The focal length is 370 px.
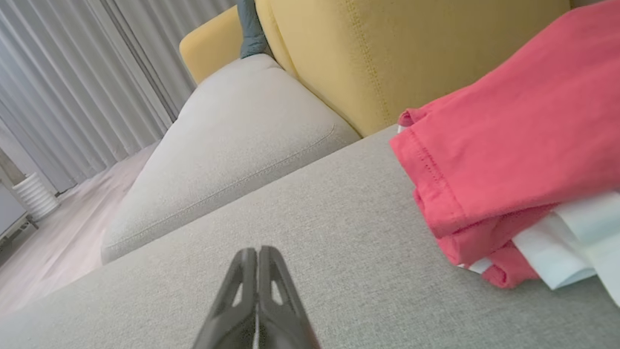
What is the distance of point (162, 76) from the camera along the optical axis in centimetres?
359.0

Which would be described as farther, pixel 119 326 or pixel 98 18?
pixel 98 18

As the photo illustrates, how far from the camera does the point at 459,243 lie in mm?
196

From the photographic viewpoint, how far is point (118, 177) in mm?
3060

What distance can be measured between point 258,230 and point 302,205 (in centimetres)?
4.9

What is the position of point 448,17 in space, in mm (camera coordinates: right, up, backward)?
(179, 205, -547)

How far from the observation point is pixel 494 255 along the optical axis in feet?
0.658

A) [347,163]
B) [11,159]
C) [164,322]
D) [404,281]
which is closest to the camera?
[404,281]

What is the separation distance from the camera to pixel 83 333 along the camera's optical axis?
30.8 centimetres

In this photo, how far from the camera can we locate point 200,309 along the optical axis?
0.270 metres

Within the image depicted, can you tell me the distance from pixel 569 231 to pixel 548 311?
40 millimetres

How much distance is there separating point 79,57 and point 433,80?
12.525 ft

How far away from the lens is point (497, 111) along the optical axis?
0.244m

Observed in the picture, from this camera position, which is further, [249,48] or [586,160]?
[249,48]

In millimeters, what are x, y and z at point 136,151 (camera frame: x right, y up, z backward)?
(-1857, 258, -3773)

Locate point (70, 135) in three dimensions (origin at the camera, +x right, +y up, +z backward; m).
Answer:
(-2.505, 0.434, -3.597)

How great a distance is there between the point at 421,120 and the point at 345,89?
1.368ft

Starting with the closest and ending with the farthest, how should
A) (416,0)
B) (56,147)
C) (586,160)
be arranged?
(586,160) → (416,0) → (56,147)

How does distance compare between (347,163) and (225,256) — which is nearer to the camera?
(225,256)

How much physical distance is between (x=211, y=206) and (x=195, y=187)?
0.177 ft

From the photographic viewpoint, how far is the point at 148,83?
11.691 ft

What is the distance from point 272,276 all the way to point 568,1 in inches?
25.82

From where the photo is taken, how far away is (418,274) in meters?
0.224
